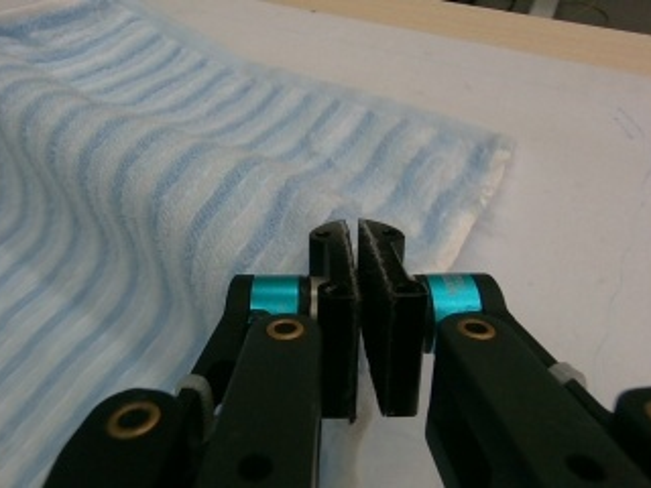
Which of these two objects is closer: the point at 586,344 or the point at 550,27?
the point at 586,344

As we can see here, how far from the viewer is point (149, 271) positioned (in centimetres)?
16.0

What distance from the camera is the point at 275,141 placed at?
21.0 centimetres

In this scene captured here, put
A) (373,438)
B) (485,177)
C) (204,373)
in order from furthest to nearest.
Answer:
(485,177), (373,438), (204,373)

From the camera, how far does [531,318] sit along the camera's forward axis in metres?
0.148

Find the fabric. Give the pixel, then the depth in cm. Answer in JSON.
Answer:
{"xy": [129, 173], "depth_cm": 15.9}

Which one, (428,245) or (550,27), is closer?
(428,245)

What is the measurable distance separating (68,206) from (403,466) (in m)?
0.159

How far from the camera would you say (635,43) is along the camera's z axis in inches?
9.27

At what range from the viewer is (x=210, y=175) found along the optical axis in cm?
13.6

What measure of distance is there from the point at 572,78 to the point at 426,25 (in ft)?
0.291

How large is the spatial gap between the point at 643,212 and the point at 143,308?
18.9 cm

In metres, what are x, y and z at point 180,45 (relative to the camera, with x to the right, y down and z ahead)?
(-0.090, -0.123, 0.268)

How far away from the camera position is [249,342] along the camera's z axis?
0.065 m

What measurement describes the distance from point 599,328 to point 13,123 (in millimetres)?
237

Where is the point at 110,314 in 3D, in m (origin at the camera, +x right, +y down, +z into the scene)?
(-0.080, 0.026, 0.161)

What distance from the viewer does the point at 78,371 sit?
0.149 metres

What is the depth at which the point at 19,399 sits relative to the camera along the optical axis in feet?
0.474
